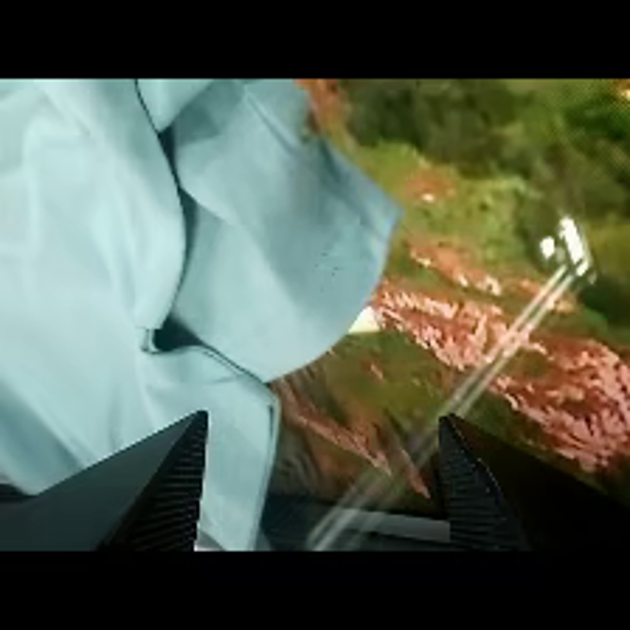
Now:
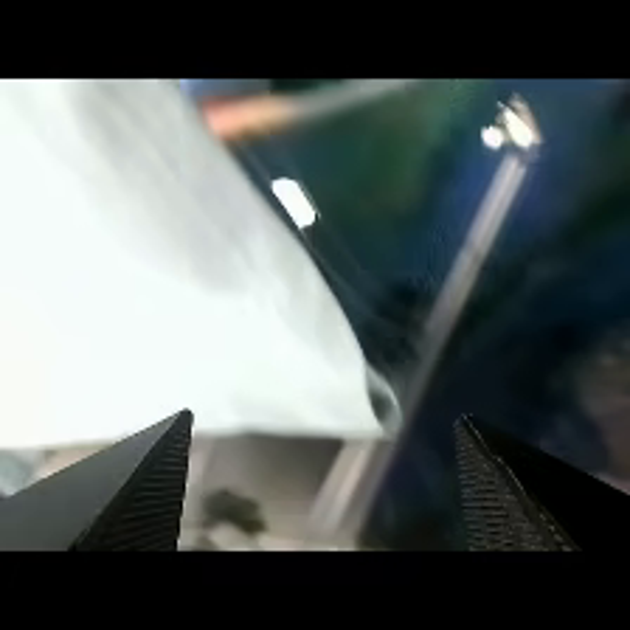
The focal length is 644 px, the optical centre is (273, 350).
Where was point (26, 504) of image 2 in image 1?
on the gripper
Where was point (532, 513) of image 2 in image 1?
on the gripper
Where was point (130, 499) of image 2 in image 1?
on the gripper
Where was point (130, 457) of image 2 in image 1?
on the gripper
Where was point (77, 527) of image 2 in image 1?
on the gripper
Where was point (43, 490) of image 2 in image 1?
on the gripper
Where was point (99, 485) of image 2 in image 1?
on the gripper
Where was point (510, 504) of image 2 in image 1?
on the gripper
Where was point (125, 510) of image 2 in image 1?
on the gripper
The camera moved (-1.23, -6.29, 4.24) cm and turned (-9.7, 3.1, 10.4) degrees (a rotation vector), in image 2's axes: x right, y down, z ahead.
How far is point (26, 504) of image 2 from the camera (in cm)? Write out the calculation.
In image 1: it moves with the camera, so can't triangulate
Depth ≈ 11.7 cm
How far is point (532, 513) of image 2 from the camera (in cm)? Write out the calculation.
In image 1: it moves with the camera, so can't triangulate
Depth ≈ 13.1 cm
